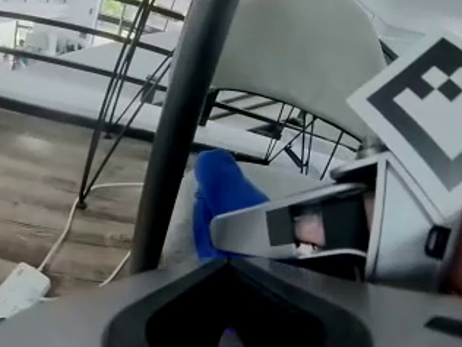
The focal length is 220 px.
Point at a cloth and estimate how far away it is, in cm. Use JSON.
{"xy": [222, 188], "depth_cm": 16.7}
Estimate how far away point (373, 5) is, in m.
3.047
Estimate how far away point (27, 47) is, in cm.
83.6
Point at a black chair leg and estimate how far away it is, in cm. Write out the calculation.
Location: (187, 100)
Endpoints: (164, 104), (199, 115)
Apparent span = √((199 − 164)² + (115 − 104)²) = 37 px
Physical span ≈ 1.6 cm
Depth = focal length × physical span / apparent span = 220 × 1.6 / 37 = 9.5 cm
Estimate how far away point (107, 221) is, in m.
0.615
